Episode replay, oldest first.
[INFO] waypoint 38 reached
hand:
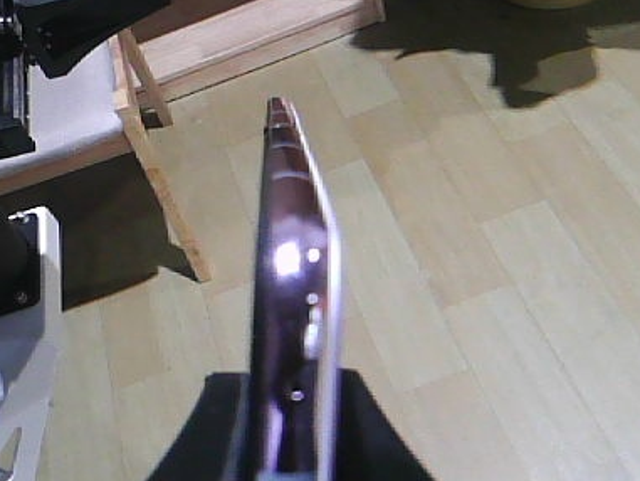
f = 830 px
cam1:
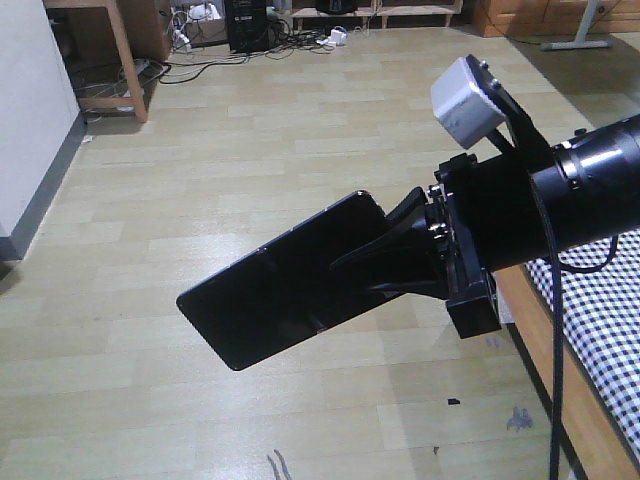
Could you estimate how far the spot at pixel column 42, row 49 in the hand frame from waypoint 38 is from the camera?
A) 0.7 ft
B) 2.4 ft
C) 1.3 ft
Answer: C)
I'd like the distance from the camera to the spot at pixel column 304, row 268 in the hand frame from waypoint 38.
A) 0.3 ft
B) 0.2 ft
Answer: A)
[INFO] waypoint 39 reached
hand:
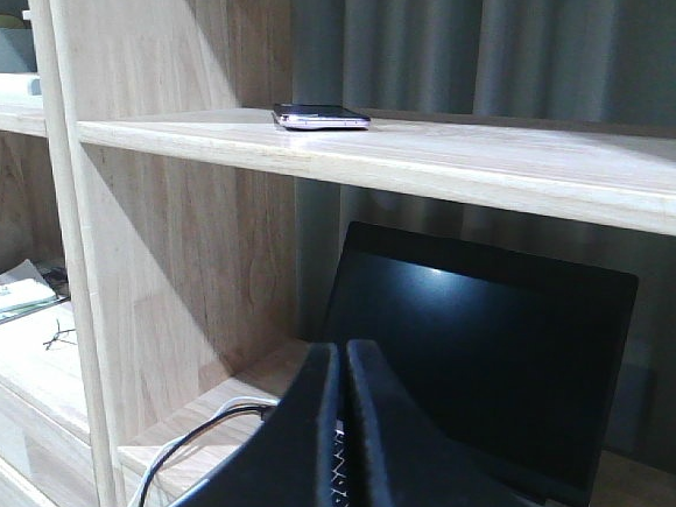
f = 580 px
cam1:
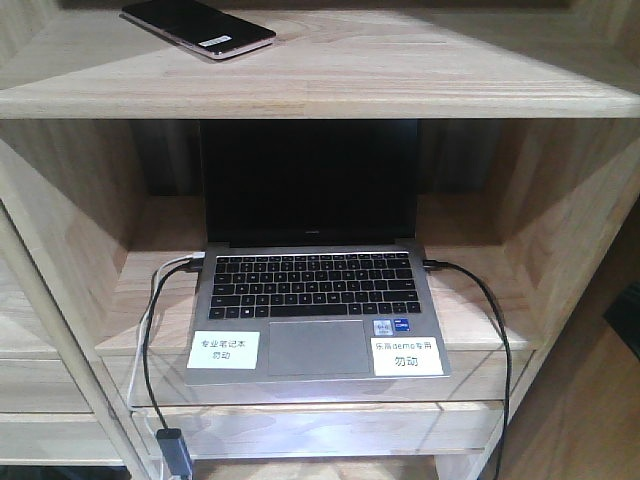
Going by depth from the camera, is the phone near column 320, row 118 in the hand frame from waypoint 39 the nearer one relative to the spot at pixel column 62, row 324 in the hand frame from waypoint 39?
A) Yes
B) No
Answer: A)
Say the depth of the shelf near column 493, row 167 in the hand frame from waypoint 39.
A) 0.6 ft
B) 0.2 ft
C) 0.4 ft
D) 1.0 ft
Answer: D)
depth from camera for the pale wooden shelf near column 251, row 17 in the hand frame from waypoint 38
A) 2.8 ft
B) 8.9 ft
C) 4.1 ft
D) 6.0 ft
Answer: D)
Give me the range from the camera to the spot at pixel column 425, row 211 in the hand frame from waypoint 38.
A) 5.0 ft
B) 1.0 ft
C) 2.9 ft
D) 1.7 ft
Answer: A)
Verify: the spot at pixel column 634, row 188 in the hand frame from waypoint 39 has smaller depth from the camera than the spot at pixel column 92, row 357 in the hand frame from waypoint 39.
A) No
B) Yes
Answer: B)
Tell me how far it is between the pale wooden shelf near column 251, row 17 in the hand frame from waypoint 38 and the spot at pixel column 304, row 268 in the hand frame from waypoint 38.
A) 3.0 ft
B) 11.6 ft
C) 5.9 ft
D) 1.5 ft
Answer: C)
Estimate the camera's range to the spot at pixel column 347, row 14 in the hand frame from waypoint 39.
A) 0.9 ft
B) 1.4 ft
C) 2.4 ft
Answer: C)
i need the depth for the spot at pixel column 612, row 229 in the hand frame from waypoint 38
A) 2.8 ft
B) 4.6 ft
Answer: B)
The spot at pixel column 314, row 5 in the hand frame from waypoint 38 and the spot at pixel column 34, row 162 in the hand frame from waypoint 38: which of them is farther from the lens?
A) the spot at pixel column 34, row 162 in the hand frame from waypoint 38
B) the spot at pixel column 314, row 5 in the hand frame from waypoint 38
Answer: B)
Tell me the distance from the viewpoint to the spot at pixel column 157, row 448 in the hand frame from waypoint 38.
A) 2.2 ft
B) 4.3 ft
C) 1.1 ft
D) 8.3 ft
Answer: B)
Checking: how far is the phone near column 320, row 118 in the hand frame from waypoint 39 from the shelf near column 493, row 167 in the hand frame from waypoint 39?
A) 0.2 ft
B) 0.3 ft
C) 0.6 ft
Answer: C)
